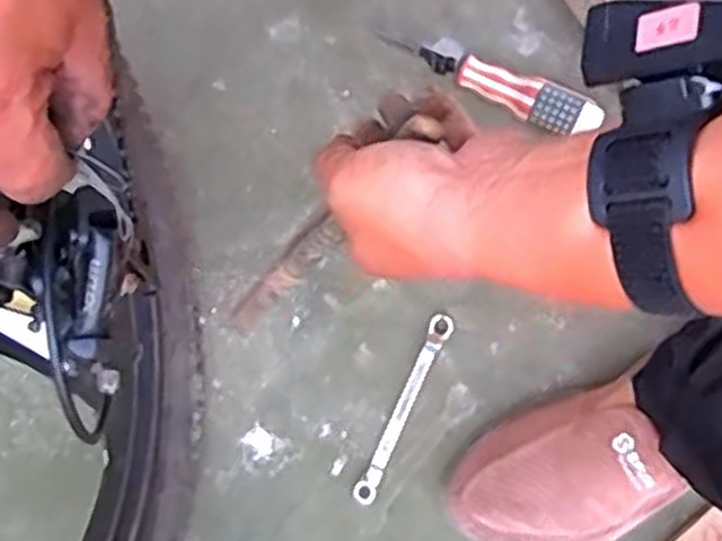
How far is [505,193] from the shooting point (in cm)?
32.3

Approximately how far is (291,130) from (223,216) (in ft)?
0.277

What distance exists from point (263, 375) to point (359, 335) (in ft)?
0.244

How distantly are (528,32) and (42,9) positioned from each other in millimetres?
486

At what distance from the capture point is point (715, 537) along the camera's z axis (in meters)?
0.578

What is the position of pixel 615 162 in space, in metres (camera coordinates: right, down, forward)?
(0.084, -0.036, 0.287)

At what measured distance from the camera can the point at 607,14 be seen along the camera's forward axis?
0.313 m

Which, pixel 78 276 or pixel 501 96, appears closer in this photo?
pixel 78 276

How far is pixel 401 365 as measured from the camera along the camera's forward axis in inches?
24.36

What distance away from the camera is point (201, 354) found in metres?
0.607

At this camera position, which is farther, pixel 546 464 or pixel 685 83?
pixel 546 464

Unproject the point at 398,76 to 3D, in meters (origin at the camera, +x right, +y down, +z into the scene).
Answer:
(0.029, -0.152, 0.676)

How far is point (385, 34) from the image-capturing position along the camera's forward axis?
0.685m

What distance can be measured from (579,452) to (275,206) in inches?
10.92

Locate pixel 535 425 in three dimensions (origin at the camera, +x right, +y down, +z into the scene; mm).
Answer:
(114, 102, 569)

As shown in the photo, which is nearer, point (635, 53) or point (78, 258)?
point (635, 53)

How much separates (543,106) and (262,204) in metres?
0.219

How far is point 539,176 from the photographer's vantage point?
318 mm

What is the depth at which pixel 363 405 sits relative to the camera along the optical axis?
61.2cm

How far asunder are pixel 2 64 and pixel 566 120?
0.461 m

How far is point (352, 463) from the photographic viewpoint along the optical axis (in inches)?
23.71

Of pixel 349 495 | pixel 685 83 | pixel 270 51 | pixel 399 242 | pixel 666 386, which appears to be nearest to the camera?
pixel 685 83

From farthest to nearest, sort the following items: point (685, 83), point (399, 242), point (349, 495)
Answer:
point (349, 495) → point (399, 242) → point (685, 83)
